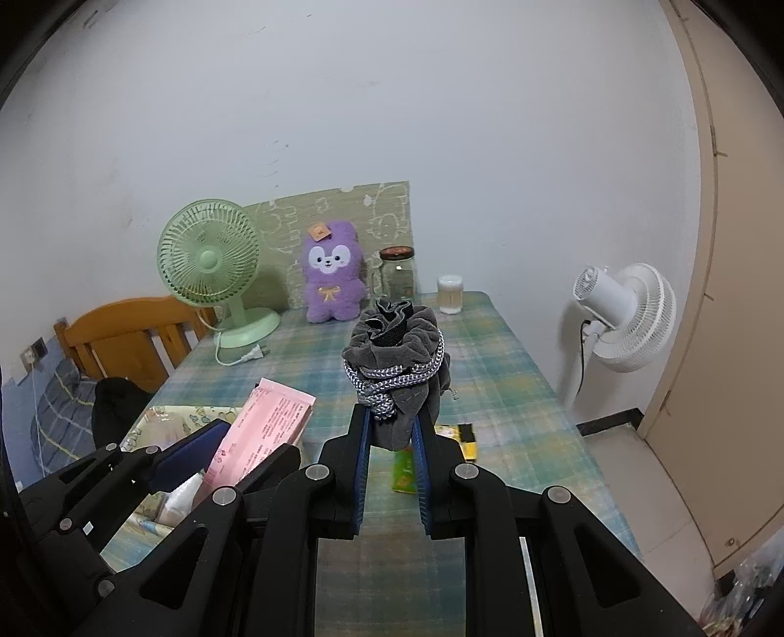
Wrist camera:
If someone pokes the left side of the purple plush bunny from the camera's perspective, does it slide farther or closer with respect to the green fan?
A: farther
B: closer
A
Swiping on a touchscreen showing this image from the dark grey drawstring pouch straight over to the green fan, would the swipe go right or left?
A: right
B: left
B
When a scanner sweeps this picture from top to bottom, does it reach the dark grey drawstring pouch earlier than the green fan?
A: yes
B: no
B
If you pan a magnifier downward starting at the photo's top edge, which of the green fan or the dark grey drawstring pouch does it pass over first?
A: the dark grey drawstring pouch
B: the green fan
B
